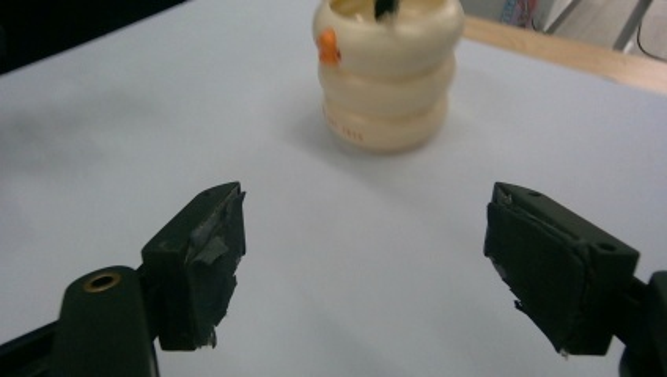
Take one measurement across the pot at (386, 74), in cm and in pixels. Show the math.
Real size ≈ 9.3 cm
Edges: (320, 76), (452, 76)
Size in the image = 452 − 320 = 132 px
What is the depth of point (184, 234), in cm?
7.1
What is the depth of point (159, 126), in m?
0.322
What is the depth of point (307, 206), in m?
0.244
